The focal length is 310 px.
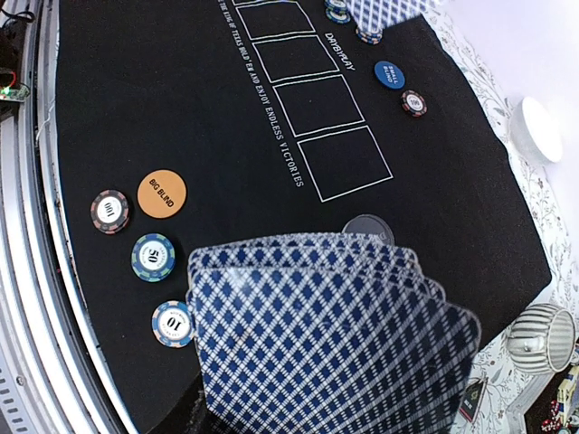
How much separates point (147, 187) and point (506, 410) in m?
0.546

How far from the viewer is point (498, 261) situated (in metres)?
0.356

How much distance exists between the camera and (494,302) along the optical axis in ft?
1.112

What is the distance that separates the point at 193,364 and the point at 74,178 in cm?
21.9

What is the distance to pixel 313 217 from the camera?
0.310 metres

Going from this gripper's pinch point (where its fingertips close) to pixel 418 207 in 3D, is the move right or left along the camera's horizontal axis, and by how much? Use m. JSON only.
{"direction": "right", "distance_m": 0.148}

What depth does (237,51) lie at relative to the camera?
1.117ft

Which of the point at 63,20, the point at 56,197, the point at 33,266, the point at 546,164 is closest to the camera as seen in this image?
the point at 33,266

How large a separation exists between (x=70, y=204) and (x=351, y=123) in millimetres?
323

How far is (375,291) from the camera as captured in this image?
5.4cm

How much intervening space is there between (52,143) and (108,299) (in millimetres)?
185

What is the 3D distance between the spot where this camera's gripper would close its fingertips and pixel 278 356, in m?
0.042

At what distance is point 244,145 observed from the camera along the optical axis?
312mm

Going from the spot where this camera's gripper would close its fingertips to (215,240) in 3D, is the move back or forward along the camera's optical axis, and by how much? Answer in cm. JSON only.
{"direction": "forward", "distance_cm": 18.9}

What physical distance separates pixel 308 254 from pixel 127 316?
250mm

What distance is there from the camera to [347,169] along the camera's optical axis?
0.332 metres

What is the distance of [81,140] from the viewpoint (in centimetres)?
27.1

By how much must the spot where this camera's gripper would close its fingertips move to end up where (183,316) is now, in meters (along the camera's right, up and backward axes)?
(-0.093, -0.034, -0.147)

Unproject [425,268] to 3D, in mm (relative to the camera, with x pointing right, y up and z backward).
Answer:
(153, -62, -325)

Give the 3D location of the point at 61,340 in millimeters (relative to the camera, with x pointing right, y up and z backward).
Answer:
(-222, -121, -223)

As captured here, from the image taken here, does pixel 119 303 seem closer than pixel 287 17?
Yes

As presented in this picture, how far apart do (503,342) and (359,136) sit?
0.341 meters

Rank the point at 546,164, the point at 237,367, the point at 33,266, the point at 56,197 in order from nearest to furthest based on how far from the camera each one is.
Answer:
1. the point at 237,367
2. the point at 33,266
3. the point at 56,197
4. the point at 546,164

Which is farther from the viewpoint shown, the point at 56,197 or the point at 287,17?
the point at 287,17

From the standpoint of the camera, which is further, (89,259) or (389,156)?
(389,156)

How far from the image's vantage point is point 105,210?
0.255m

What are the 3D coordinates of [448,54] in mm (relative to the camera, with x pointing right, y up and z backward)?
(274, 279, -440)
